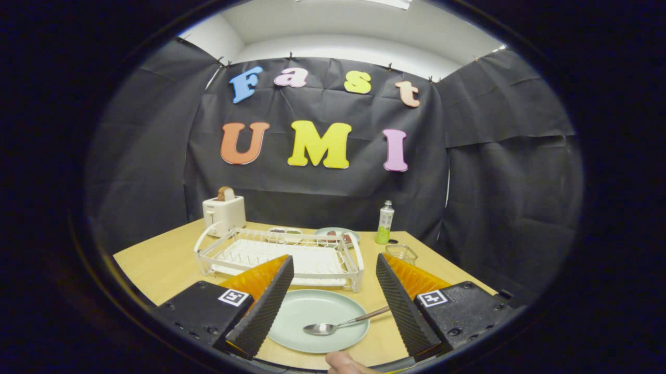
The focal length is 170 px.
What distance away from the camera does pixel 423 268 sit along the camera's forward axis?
0.435 metres

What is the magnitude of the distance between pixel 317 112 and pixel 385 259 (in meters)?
0.967

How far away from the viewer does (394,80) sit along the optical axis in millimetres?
909

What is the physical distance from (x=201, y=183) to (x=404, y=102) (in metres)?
1.435

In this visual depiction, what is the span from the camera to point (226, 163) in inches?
31.72

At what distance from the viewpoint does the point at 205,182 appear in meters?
0.774

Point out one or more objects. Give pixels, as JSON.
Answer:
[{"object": "plate", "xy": [307, 332]}]

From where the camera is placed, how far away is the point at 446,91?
848 mm

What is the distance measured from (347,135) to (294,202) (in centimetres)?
52.7

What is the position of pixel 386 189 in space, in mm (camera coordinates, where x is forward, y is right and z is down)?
(942, 281, -11)

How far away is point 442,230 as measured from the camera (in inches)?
37.60

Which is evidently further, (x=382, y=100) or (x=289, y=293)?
(x=382, y=100)

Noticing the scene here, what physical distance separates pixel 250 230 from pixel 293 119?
0.717 meters

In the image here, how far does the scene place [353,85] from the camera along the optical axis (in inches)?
34.70

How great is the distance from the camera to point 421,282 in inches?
3.29

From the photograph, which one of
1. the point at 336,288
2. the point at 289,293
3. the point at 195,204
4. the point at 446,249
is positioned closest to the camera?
the point at 289,293

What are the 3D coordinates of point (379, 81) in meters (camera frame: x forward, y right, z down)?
(0.899, 0.293, -0.884)

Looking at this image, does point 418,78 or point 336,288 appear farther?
point 418,78
